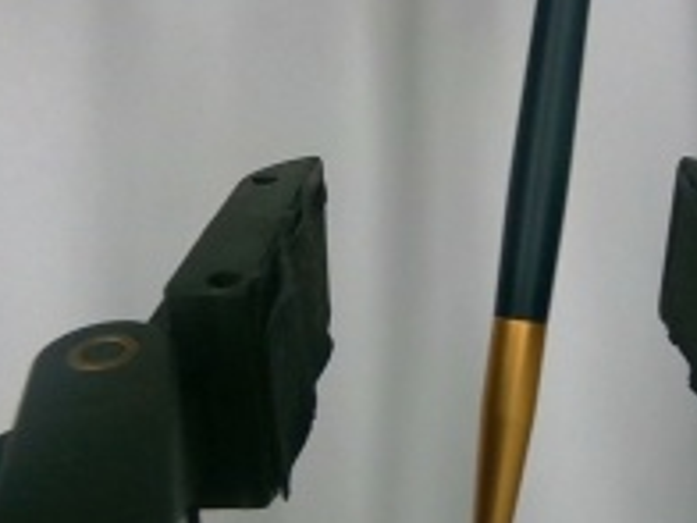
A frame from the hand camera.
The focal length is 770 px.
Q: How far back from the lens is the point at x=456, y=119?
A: From the viewpoint of this photo, the point at x=456, y=119 is 0.201 metres away.
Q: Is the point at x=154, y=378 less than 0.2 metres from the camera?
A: yep
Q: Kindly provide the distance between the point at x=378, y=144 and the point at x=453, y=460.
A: The distance from the point at x=378, y=144 to the point at x=453, y=460 is 0.084 metres.
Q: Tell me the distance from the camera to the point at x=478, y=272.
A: The point at x=478, y=272 is at a depth of 0.196 metres.
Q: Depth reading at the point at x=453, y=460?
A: The estimated depth of the point at x=453, y=460 from the camera is 0.193 metres.
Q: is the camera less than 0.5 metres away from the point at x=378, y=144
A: yep
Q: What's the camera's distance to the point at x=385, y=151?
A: The camera is separated from the point at x=385, y=151 by 0.204 metres.
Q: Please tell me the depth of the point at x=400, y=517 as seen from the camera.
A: The point at x=400, y=517 appears at a camera distance of 0.194 metres.
